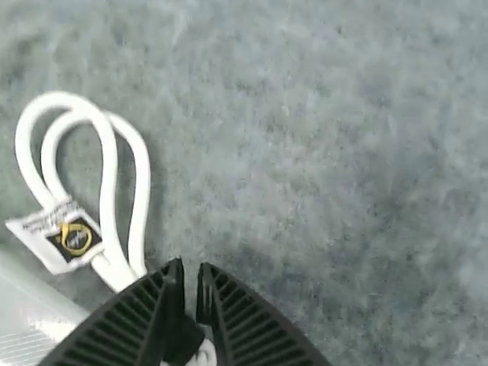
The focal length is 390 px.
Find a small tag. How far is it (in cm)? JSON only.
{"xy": [62, 235], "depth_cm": 15.0}
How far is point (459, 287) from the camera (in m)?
0.158
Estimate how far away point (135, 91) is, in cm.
17.4
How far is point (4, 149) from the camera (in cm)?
16.4
